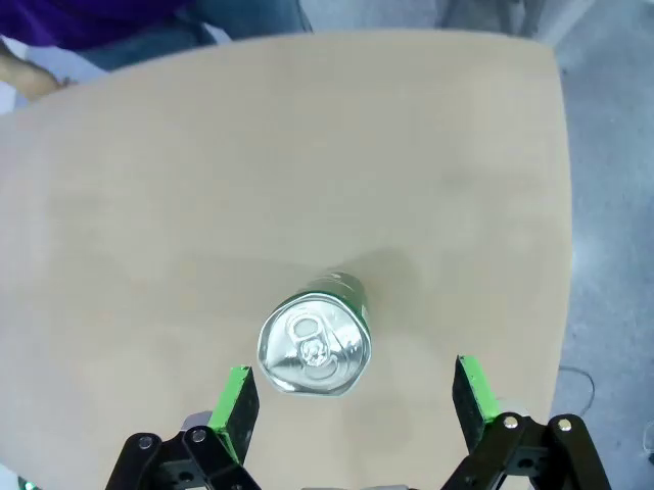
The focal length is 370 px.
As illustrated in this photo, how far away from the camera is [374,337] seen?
0.945 feet

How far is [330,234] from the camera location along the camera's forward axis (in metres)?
0.292

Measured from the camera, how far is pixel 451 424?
0.909ft

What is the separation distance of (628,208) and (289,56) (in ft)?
3.627

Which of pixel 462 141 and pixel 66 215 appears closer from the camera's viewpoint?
pixel 462 141

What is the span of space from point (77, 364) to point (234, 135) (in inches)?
13.22

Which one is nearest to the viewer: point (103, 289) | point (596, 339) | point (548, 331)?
point (548, 331)

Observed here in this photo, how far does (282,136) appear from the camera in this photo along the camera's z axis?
0.297 metres

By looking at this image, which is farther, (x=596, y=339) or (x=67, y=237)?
(x=596, y=339)

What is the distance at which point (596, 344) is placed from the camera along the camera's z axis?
888mm

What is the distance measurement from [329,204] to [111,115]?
263 mm

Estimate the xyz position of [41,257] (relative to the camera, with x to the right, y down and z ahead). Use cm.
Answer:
(-35.6, 0.2, 38.3)

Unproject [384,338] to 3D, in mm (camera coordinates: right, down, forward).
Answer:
(51, 65, 286)

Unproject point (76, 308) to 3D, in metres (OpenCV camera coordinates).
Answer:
(-0.286, 0.061, 0.369)

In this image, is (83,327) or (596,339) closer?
(83,327)

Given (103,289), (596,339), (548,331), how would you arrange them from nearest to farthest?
(548,331), (103,289), (596,339)

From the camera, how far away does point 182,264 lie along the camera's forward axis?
326 mm

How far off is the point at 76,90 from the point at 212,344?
0.348 metres

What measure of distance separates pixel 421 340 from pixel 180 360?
0.224 metres

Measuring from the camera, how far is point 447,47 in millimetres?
261

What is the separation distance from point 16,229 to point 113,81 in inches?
10.10

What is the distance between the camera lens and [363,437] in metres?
0.296

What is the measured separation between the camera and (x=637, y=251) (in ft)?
2.756
